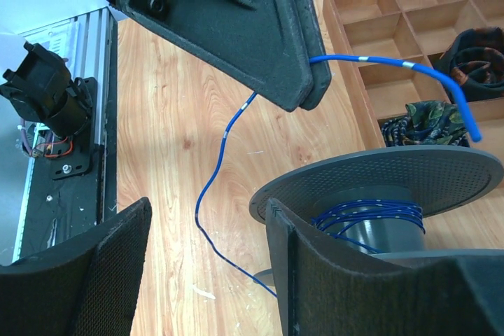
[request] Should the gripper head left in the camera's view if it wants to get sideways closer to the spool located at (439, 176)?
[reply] No.
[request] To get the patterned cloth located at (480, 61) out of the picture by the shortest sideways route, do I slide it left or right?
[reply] Right.
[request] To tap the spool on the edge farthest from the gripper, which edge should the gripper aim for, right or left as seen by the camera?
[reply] Right.
